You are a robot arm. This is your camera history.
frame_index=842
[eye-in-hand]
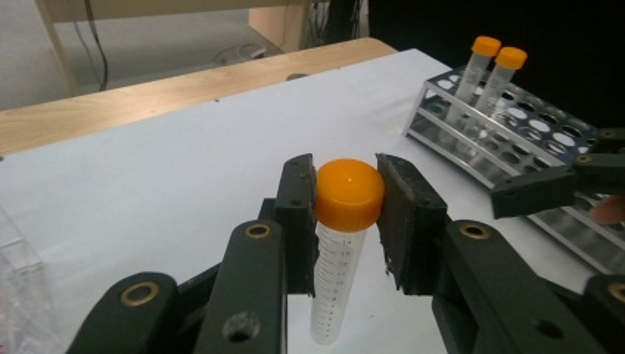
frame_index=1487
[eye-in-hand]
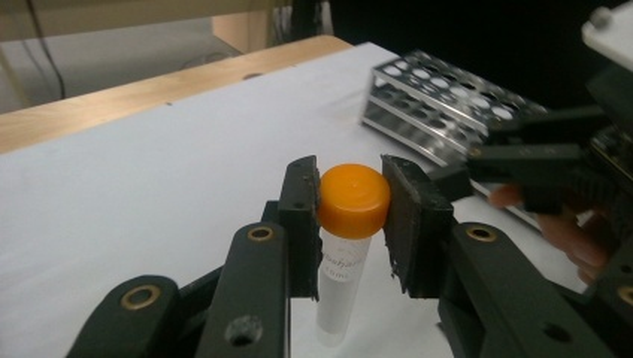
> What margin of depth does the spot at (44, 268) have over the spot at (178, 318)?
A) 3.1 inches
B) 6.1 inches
B
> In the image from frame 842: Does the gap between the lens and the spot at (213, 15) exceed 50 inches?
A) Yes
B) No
A
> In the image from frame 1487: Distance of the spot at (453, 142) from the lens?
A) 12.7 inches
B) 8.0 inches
A
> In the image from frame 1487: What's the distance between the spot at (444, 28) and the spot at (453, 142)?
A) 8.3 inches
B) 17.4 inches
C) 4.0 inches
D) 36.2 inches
D
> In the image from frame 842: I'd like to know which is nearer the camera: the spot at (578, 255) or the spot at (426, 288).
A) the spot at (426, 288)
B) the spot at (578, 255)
A
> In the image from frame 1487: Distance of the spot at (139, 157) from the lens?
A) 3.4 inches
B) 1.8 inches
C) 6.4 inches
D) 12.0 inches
D
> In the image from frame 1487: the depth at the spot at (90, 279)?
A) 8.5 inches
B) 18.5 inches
A
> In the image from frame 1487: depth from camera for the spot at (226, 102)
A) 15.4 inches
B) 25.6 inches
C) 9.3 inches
A
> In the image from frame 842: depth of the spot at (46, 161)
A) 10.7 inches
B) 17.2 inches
A
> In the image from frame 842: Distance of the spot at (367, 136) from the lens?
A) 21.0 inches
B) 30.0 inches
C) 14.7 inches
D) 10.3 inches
C
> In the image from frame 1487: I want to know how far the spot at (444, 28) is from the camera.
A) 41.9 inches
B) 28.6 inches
A
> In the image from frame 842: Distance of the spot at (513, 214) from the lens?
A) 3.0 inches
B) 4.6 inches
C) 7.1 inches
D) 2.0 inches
C
